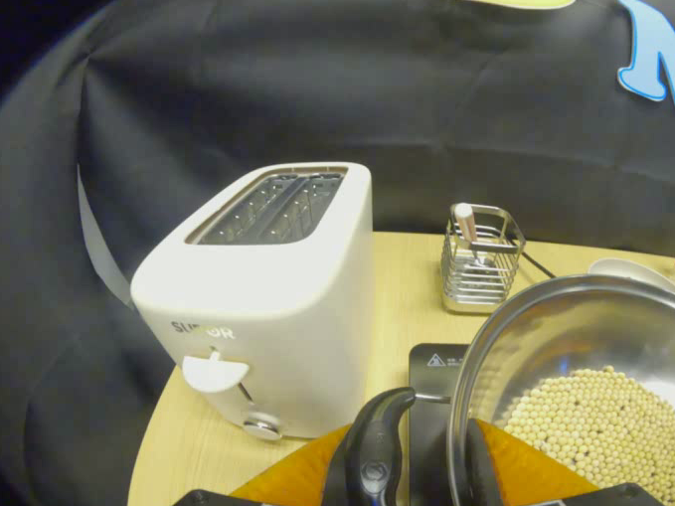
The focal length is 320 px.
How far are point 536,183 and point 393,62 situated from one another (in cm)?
30.3

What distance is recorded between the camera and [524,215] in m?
0.45

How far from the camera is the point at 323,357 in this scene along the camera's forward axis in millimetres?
156

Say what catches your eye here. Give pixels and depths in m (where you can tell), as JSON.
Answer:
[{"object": "steel pot", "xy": [616, 339], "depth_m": 0.172}, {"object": "white toaster", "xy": [258, 304], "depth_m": 0.131}, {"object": "black induction cooktop", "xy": [435, 369], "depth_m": 0.221}, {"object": "wire rack", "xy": [479, 259]}]

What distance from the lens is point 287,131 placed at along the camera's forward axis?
42.5 cm

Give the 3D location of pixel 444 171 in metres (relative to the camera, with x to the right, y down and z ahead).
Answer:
(0.153, -0.142, 0.440)

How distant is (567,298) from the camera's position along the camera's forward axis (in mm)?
176

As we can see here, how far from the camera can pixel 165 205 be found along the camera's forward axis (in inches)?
19.72

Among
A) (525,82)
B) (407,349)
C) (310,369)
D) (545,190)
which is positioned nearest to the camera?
(310,369)

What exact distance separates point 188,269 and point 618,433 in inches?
11.95

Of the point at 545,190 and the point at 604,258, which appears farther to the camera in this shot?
the point at 545,190

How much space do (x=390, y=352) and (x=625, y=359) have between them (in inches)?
8.93

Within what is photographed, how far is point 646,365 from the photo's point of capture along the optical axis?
15.3 centimetres

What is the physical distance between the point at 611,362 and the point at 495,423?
0.418 feet

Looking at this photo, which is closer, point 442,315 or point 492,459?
point 492,459

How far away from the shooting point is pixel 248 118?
0.41m

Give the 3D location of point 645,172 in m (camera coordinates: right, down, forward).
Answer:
(0.525, -0.194, 0.346)

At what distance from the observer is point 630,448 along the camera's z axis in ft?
0.34
